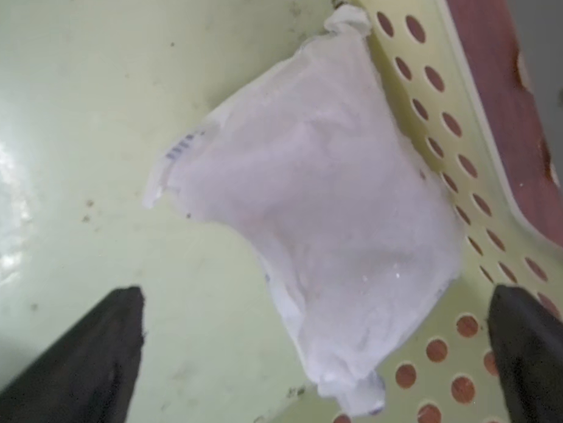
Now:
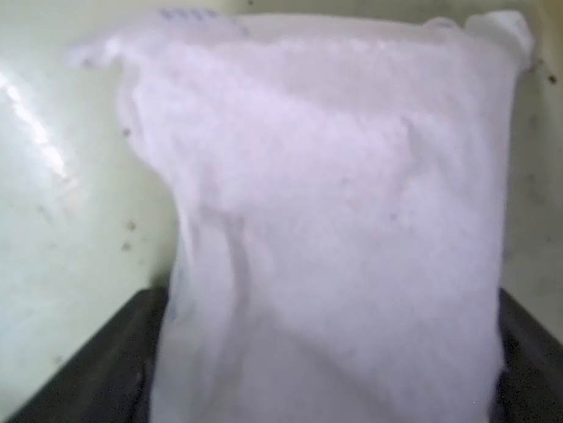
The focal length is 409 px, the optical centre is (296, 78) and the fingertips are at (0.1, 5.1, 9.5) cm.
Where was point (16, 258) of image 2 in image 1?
[3, 232]
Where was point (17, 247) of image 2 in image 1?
[3, 224]
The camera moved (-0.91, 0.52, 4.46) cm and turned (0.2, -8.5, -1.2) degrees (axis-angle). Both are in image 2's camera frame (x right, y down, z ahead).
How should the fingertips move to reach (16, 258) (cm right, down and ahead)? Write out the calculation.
In image 1: (3, 232)
Lens distortion: small
With the camera's turn undone = (3, 232) rotated by (-0.2, 8.5, 1.2) degrees = (83, 215)
Shift in x = 83 - 16 = 67 px
Pixels from centre = 83 - 296 = -213 px
Depth = (focal length × move right - pixels from centre × move ahead) / shift = (409 × (-0.91) - (-213) × 4.46) / 67 = (-372.19 - (-949.98)) / 67 = 577.79 / 67 = 8.6 cm
Right of the camera ≈ -6.0 cm
Down from the camera ≈ 3.5 cm
From the fingertips = (right, down, depth) - fingertips = (-6.0, 3.5, 8.6) - (0.1, 5.1, 9.5) = (-6.1, -1.6, -0.9) cm
If I closed now, would that point be between the fingertips? no
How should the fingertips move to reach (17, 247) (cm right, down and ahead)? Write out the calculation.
In image 1: (3, 224)
Lens distortion: small
With the camera's turn undone = (3, 224) rotated by (-0.2, 8.5, 1.2) degrees = (84, 208)
Shift in x = 84 - 17 = 67 px
Pixels from centre = 84 - 296 = -212 px
Depth = (focal length × move right - pixels from centre × move ahead) / shift = (409 × (-0.91) - (-212) × 4.46) / 67 = (-372.19 - (-945.52)) / 67 = 573.33 / 67 = 8.6 cm
Right of the camera ≈ -5.9 cm
Down from the camera ≈ 3.3 cm
From the fingertips = (right, down, depth) - fingertips = (-5.9, 3.3, 8.6) - (0.1, 5.1, 9.5) = (-6.0, -1.8, -0.9) cm
If I closed now, would that point be between the fingertips? no
